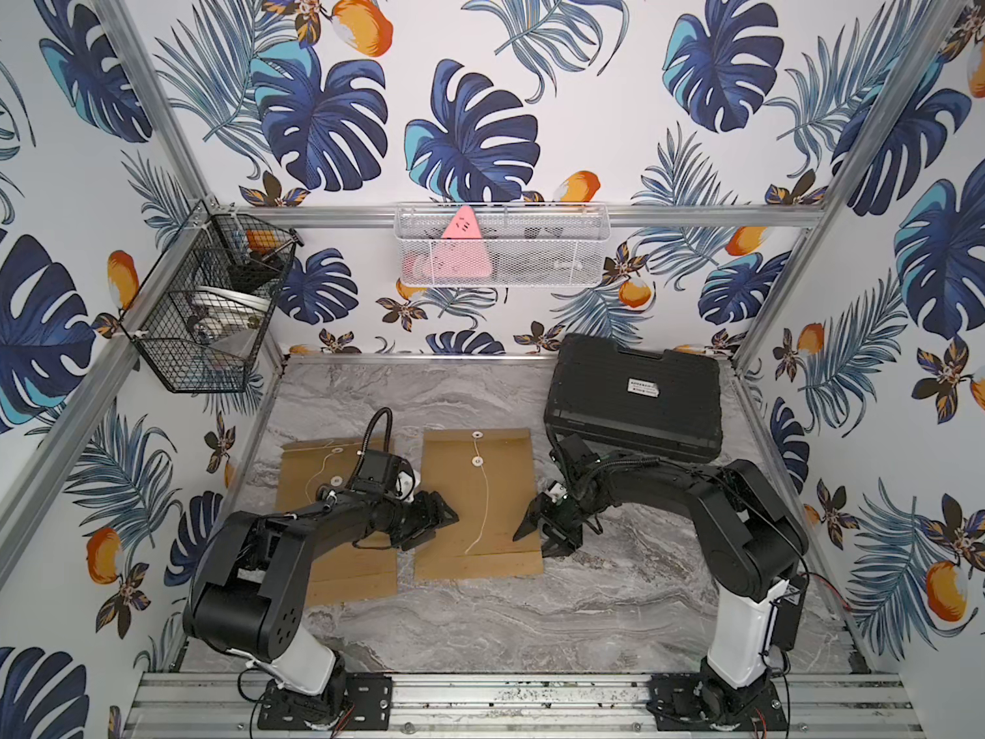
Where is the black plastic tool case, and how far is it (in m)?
(670, 399), 1.071 m
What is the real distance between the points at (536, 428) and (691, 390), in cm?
35.3
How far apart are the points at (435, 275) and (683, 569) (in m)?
0.72
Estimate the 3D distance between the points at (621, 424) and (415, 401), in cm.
47.7
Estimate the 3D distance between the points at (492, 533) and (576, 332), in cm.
56.2
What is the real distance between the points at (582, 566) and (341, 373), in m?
0.73
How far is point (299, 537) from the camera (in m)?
0.49
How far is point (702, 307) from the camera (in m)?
1.17
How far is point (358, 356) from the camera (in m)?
1.29
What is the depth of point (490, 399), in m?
1.17
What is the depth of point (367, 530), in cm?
68.7
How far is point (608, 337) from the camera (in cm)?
123.9
